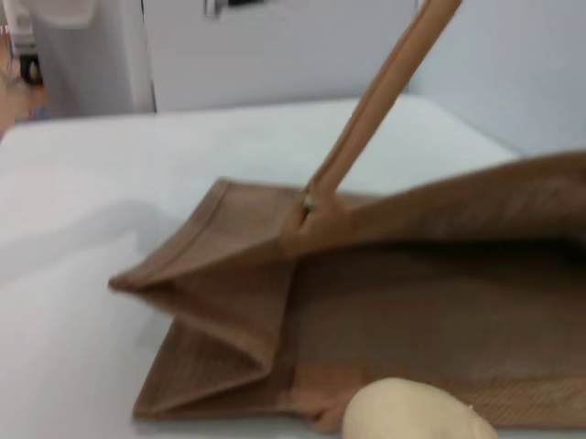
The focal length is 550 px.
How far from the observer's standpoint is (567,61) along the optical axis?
57.3 cm

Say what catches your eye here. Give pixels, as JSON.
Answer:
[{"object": "pastry", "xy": [417, 412]}]

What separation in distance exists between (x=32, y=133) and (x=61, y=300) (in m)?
0.391

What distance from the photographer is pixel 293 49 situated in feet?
2.656

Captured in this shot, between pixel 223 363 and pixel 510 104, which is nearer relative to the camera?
pixel 223 363

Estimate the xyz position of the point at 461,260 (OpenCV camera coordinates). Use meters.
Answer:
(0.119, 0.029, 0.409)

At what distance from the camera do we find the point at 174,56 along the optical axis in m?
0.761

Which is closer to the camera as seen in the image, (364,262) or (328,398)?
(328,398)

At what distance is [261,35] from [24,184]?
0.388 metres

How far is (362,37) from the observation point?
83.4 centimetres

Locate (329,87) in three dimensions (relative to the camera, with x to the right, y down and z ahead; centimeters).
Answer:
(4.6, -20.5, 85.2)

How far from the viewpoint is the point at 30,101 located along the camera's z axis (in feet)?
9.629

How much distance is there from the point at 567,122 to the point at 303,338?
413mm

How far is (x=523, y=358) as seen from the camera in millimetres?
316

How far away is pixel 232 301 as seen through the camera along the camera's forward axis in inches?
12.42

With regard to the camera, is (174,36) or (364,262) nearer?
(364,262)

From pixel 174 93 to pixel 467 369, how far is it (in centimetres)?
60.4

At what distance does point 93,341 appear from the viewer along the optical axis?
1.140ft
